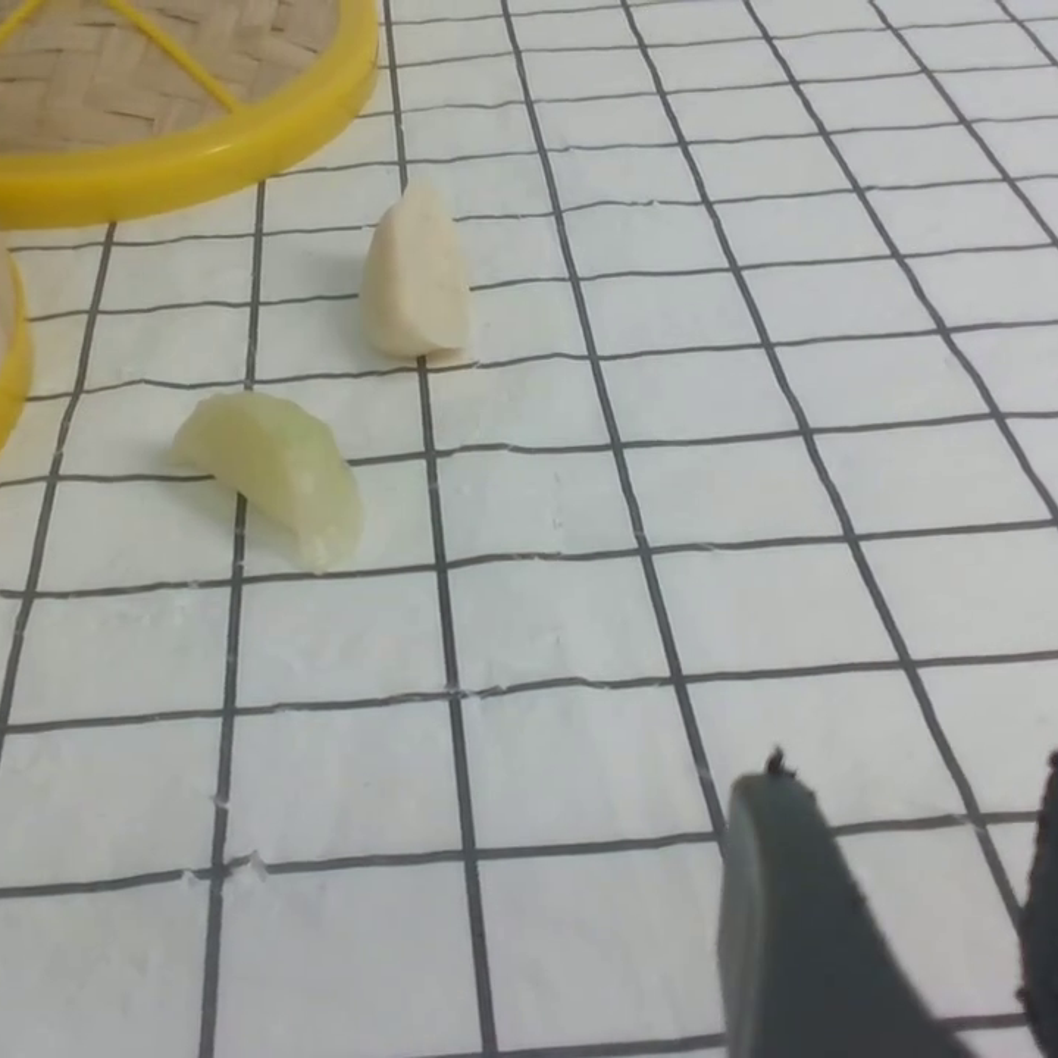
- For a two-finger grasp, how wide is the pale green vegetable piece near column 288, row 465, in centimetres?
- 2.6cm
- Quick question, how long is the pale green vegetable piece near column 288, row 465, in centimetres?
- 5.2cm
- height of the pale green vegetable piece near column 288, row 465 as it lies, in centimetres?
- 2.3cm
